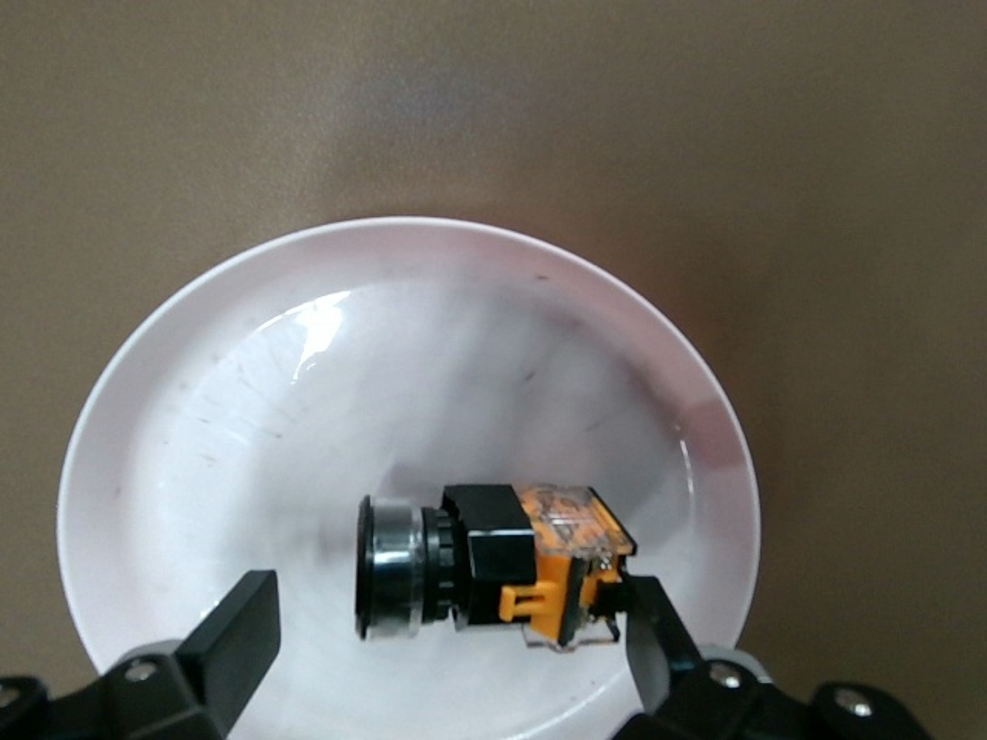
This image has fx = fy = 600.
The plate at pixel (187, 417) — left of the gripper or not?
yes
